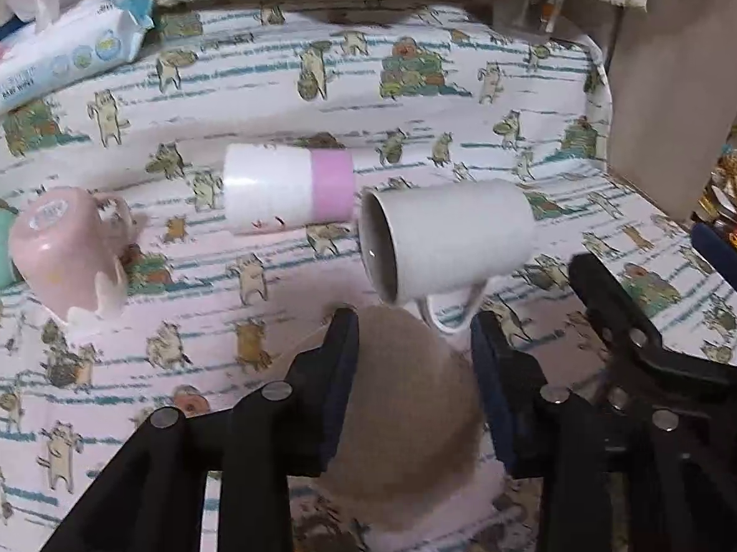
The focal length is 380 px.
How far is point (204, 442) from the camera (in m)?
0.062
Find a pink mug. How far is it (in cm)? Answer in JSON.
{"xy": [86, 284], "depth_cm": 19.2}
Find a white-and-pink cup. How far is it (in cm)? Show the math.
Position in the image: (276, 189)
Edges: (289, 146), (289, 228)
Span in the image = 228 − 146 = 82 px
Actual span ≈ 6.7 cm
Distance = focal length × actual span ÷ span in the image = 380 × 6.7 ÷ 82 = 31.0 cm
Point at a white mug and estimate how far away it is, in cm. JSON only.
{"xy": [438, 239], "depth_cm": 23.5}
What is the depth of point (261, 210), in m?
0.285
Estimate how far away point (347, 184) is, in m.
0.306
